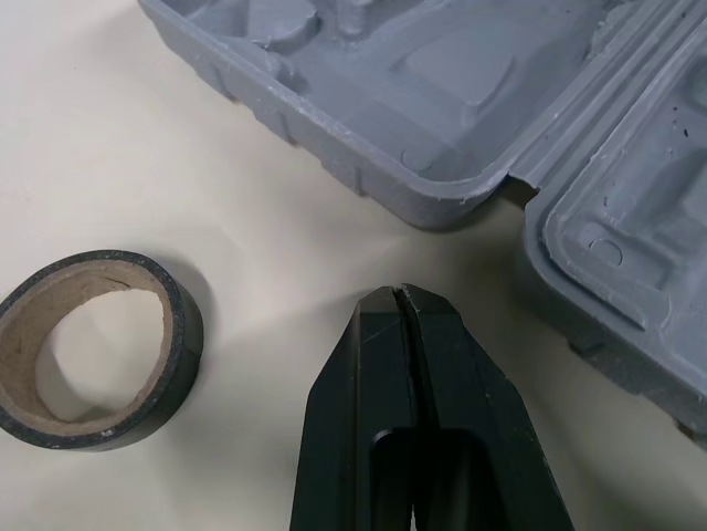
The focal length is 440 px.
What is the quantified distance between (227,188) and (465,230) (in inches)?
2.52

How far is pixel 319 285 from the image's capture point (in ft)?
0.34

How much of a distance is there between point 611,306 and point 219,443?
83 mm

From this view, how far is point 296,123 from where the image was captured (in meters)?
0.11

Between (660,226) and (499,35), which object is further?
(499,35)

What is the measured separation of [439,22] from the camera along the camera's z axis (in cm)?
14.0

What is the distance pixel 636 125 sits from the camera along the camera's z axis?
0.340 feet

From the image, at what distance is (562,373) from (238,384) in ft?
0.23

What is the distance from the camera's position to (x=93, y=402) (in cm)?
9.3

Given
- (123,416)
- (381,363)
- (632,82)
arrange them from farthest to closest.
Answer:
(632,82)
(123,416)
(381,363)

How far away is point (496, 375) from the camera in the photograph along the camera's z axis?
0.215 feet

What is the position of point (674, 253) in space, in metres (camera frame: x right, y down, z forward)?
(0.073, -0.002, 0.097)

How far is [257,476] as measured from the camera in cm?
8.7

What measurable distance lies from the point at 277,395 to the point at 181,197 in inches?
2.34

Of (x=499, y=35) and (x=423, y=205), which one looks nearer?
(x=423, y=205)

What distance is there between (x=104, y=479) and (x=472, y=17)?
0.535ft

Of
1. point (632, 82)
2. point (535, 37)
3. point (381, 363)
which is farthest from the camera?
point (535, 37)

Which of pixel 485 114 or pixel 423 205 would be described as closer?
pixel 423 205

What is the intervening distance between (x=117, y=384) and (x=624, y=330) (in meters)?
0.10

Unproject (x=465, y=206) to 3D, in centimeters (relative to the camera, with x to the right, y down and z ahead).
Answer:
(2.5, -1.3, 9.8)

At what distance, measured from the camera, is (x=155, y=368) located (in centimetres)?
9.1

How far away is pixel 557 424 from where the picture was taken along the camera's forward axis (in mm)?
89

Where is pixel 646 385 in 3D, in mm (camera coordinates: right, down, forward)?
(59, 24, 85)
